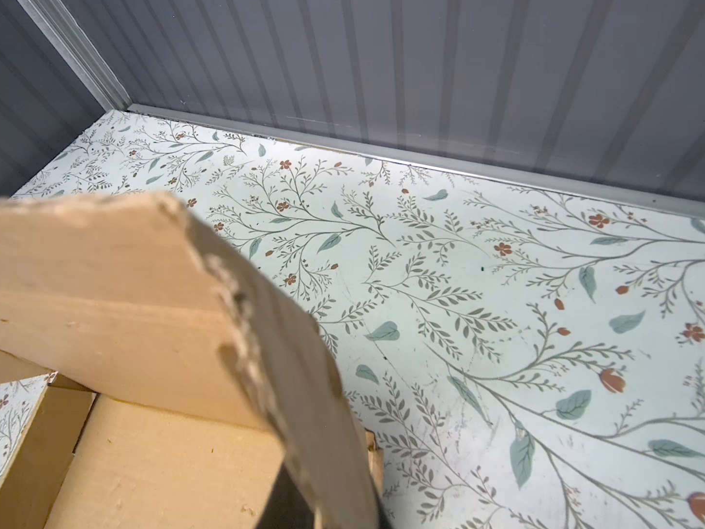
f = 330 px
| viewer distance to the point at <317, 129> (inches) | 19.9 |
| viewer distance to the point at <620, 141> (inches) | 13.4 |
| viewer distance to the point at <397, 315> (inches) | 12.6 |
